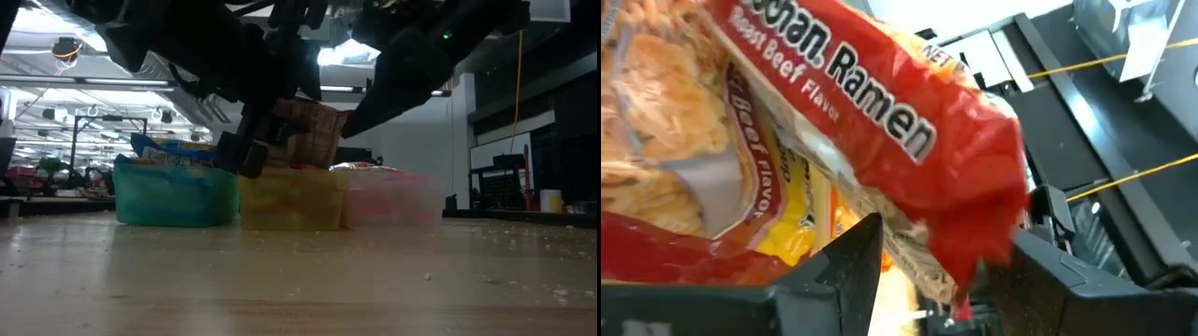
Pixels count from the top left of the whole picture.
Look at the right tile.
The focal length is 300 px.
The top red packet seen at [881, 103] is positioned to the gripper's left.
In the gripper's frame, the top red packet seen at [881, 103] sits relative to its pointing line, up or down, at forty-five millimetres up.
